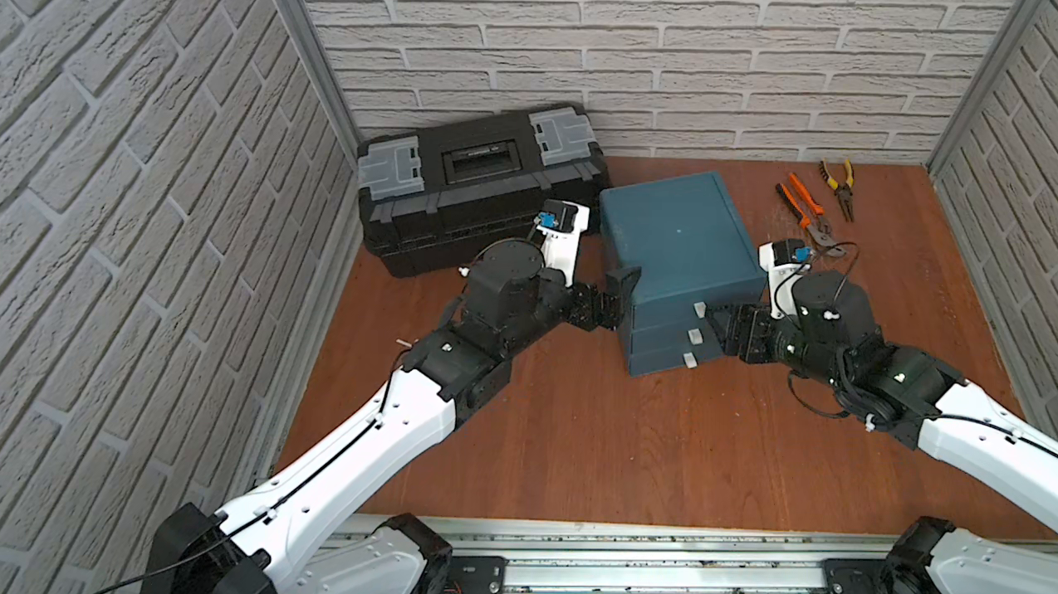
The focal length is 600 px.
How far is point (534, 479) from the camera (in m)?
0.848
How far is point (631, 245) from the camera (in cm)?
82.1
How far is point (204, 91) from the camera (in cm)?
79.1
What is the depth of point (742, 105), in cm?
116.7
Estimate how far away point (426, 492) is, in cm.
83.3
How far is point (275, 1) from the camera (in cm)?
95.7
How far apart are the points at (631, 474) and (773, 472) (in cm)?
20.1
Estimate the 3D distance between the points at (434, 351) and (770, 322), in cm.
36.9
